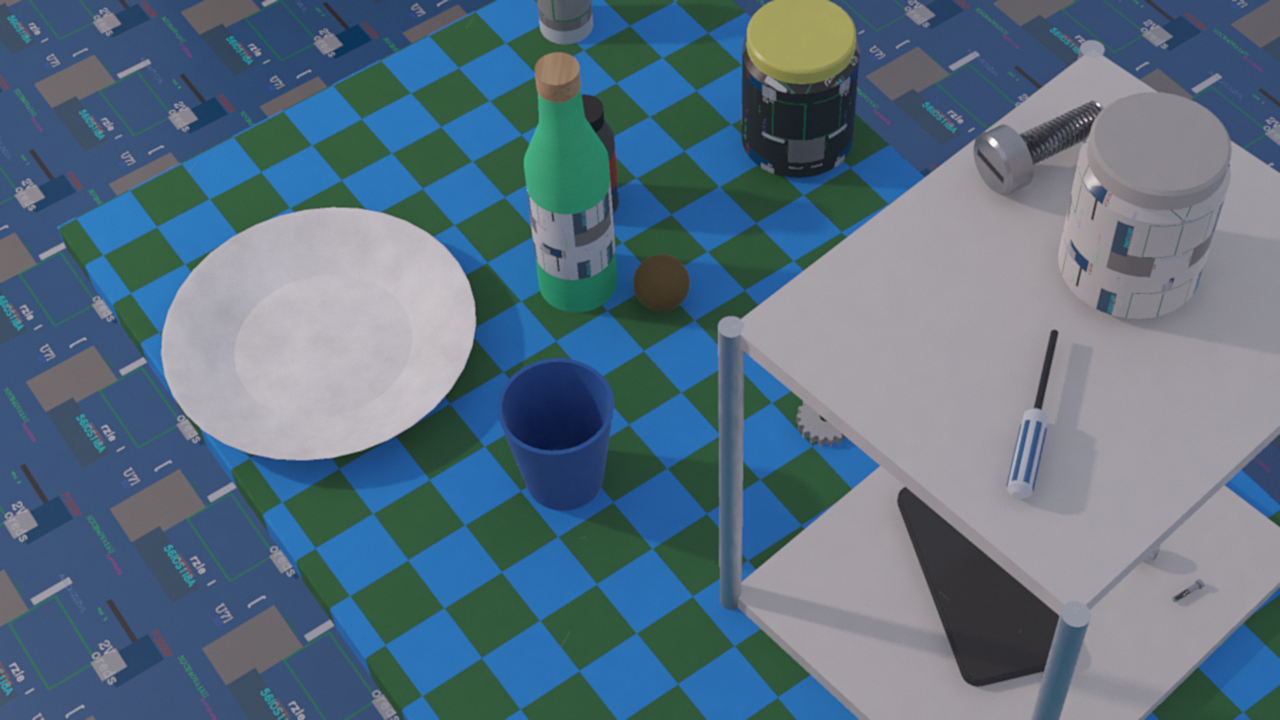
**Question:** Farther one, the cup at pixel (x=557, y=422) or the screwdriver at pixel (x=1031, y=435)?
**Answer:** cup

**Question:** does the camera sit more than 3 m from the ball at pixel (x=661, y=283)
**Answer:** no

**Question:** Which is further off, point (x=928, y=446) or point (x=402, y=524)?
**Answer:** point (x=402, y=524)

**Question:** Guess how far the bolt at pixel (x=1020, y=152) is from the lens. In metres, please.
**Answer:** 1.13

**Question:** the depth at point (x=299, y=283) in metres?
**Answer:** 1.53

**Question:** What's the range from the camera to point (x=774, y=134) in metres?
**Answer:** 1.54

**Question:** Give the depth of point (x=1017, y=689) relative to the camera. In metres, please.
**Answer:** 1.30

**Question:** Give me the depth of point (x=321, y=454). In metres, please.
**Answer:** 1.41

